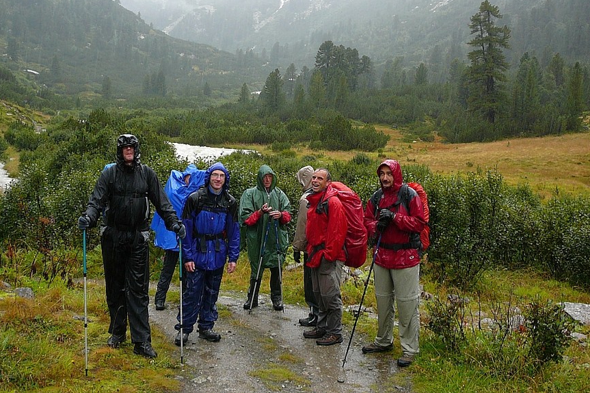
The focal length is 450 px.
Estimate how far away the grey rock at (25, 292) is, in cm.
572.3
